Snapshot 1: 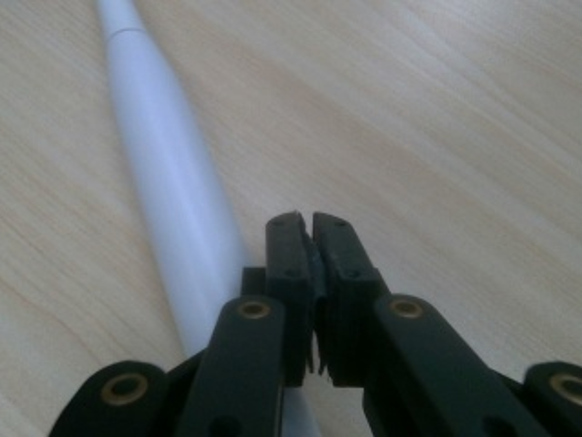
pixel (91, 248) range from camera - 4.9 inches.
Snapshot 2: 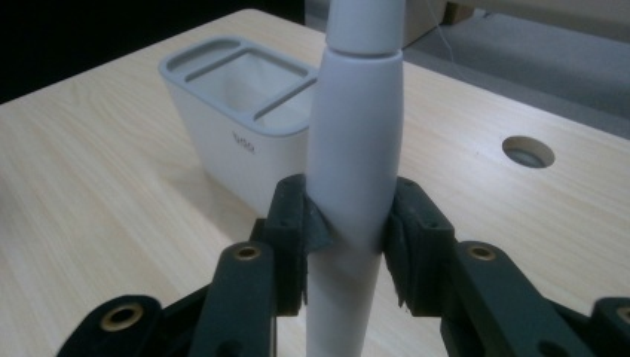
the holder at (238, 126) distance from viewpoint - 7.9 inches.
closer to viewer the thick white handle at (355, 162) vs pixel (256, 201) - The thick white handle at (355, 162).
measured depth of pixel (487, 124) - 14.4 inches.
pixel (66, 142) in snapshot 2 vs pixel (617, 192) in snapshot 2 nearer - Pixel (617, 192) in snapshot 2.
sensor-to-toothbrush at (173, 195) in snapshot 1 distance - 3.8 inches.
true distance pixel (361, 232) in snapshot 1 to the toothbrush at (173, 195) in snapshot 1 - 2.6 inches.
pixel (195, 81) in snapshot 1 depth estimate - 5.9 inches.
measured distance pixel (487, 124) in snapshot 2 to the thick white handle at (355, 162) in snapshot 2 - 13.7 inches.
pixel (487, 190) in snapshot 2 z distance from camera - 11.9 inches.
